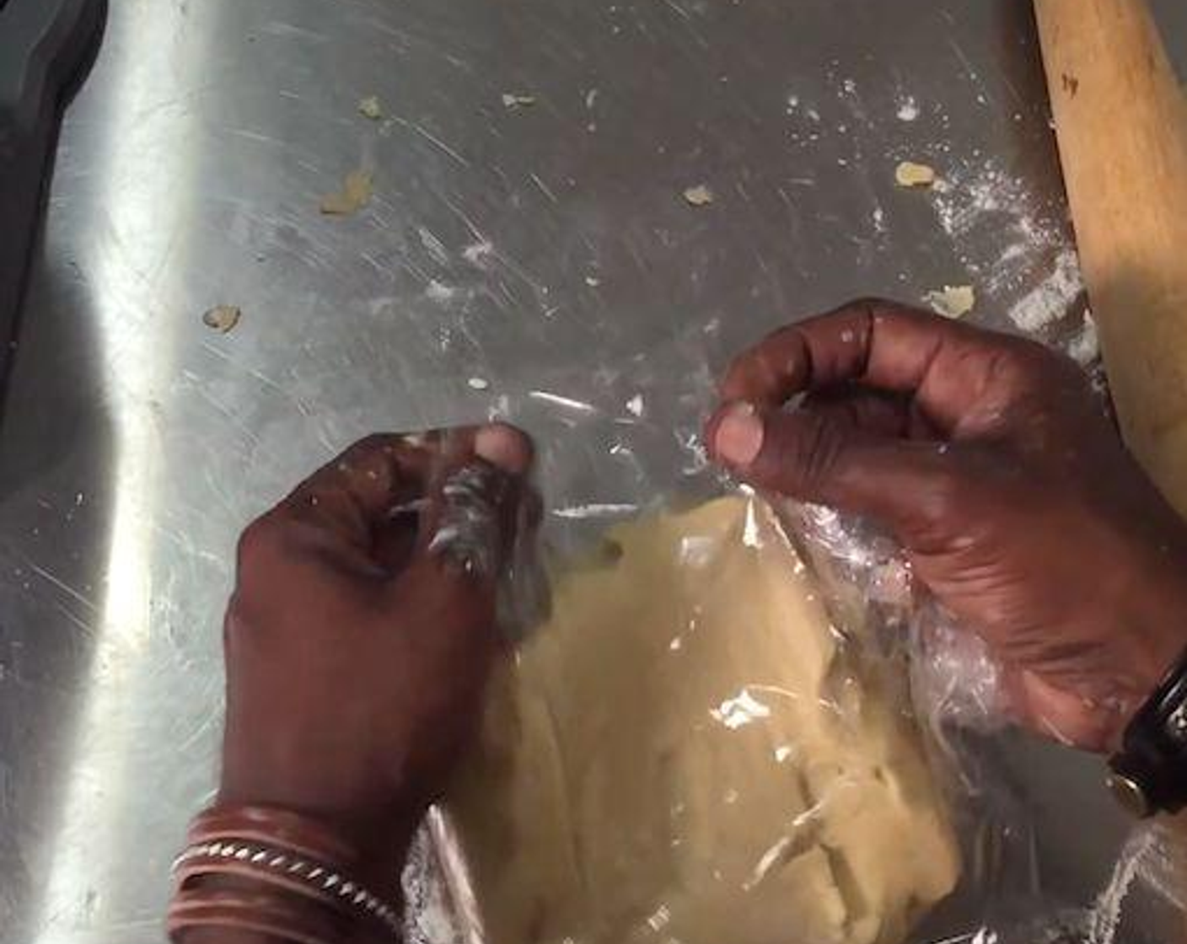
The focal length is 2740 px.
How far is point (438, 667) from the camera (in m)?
0.862
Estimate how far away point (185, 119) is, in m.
1.076
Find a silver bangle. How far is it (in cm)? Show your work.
Pixel: (300, 874)
Opposite edges: (196, 843), (398, 912)
Size in the image = √((398 − 196)² + (912 − 843)²) = 213 px
Physical size ≈ 6.3 cm
Depth = focal length × physical size / size in the image = 2740 × 6.3 / 213 = 81.0 cm
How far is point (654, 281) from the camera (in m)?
1.042
